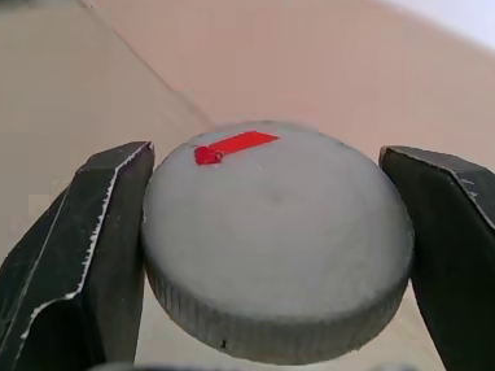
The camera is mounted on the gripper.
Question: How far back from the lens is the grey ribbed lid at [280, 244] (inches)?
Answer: 3.1 inches

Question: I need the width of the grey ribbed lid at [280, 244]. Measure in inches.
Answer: 1.7 inches

